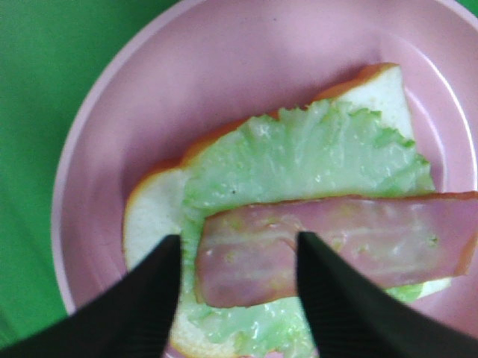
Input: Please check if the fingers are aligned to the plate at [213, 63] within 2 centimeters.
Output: no
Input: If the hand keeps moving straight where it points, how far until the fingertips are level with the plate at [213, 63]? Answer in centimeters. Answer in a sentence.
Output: The gripper's remaining advance to be level with the plate at [213, 63] is 5.3 centimeters.
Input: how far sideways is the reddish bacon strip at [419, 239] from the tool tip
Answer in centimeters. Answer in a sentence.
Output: The side offset from the fingertips to the reddish bacon strip at [419, 239] works out to 7.7 centimeters to the right.
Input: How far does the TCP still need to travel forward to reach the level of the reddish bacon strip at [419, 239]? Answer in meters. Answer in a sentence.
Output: The axial distance from the jaws to the reddish bacon strip at [419, 239] is 0.033 meters.
